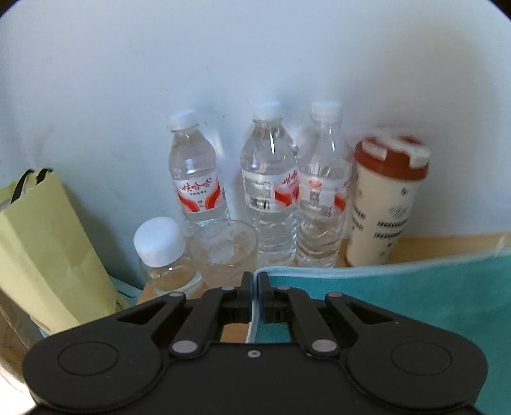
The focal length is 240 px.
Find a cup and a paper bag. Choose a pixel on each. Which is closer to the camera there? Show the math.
Cup: pixel (222, 248), depth ≈ 29.0 cm
Paper bag: pixel (64, 286), depth ≈ 20.9 cm
Compare the depths: 20.9 < 29.0
Answer: paper bag
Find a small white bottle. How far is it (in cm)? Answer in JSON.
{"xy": [158, 239], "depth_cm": 26.3}
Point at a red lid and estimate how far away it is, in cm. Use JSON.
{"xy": [401, 157], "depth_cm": 20.5}
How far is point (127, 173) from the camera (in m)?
0.335
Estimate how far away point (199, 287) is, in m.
0.331
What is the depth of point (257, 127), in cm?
26.1
